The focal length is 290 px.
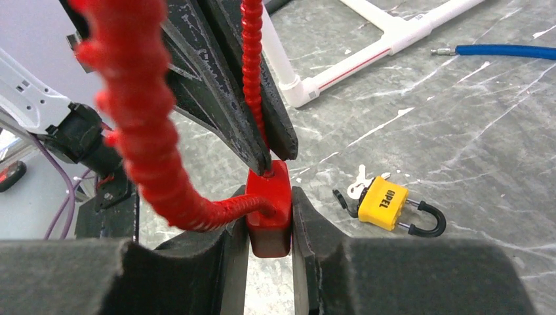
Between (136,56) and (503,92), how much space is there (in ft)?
1.34

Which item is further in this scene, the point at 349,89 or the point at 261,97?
the point at 349,89

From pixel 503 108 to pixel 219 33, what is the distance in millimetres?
356

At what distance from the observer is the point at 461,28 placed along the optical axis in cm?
41.9

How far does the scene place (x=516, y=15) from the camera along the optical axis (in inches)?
15.51

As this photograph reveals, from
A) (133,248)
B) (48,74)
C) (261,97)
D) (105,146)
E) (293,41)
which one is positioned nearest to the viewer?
(133,248)

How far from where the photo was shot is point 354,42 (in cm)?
50.1

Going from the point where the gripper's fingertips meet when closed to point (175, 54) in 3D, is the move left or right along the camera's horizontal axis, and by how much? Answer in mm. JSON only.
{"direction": "left", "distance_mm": 34}

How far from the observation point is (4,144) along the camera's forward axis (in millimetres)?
913

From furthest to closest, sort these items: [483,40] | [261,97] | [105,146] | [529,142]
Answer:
[105,146] > [483,40] > [529,142] > [261,97]

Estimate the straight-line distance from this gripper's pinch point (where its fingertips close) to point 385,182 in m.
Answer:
0.18

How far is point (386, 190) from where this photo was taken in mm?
290

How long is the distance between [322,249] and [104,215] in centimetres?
52.7

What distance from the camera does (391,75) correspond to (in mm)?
419

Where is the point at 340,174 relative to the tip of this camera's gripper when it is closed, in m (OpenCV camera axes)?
(0.077, 0.004, 0.205)

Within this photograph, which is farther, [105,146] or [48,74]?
[48,74]

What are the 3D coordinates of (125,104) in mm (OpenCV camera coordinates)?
(-24, -8, 42)

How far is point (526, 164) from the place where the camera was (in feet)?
0.91

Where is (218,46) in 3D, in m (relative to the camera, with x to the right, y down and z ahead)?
(-0.020, -0.035, 0.090)

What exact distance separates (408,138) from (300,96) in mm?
168

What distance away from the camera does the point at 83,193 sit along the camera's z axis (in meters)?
0.56

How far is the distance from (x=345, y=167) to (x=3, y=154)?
3.492 ft

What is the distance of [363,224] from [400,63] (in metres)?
0.26

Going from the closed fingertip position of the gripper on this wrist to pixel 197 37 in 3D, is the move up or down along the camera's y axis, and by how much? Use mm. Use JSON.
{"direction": "up", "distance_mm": 55}

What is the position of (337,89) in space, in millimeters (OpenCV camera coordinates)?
(85, -104, 447)

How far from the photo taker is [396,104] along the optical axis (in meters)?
0.38

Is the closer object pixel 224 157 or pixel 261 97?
pixel 261 97
